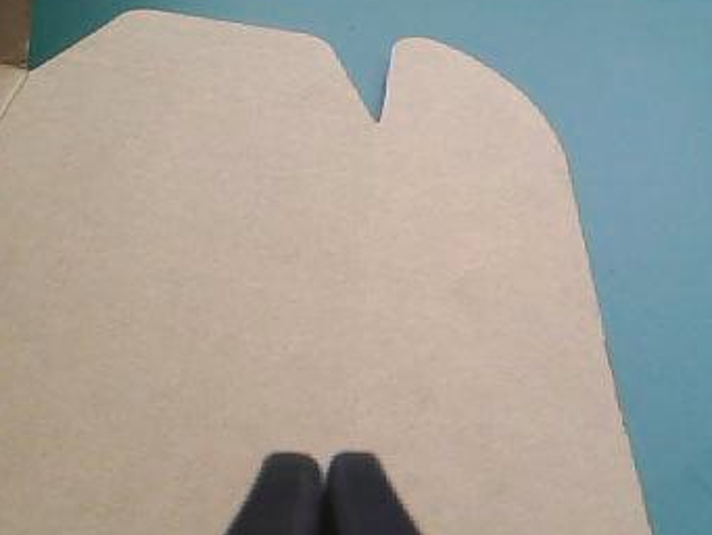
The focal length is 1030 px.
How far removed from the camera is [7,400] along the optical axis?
35.3 centimetres

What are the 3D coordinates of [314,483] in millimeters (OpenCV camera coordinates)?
(-4, 23, 109)

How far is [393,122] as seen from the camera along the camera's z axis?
21.27 inches

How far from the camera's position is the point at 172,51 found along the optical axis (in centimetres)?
56.1

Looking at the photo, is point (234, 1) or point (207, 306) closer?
point (207, 306)

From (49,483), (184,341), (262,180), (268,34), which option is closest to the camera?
(49,483)

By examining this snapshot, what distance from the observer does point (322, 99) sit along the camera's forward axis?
1.796ft

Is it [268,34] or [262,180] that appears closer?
[262,180]

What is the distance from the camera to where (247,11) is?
0.614 metres

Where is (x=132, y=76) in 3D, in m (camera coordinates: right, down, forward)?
(-0.117, -0.100, 0.535)

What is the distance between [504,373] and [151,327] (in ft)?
0.452

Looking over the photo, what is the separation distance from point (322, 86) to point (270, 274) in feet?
0.542

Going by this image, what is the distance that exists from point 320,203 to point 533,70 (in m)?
0.204

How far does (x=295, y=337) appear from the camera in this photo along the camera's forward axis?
0.400m

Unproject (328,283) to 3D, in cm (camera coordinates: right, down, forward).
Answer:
(-1.1, 0.7, 43.0)

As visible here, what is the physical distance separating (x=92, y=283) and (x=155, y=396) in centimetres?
6.5

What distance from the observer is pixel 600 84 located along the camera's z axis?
2.009 ft

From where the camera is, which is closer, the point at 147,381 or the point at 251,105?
the point at 147,381

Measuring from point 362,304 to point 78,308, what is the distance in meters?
0.113

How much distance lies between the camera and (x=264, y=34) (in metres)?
0.594

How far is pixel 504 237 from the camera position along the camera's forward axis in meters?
0.477

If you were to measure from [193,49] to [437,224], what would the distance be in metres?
0.187

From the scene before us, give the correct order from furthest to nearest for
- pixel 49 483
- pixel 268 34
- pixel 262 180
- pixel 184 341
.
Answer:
pixel 268 34 → pixel 262 180 → pixel 184 341 → pixel 49 483
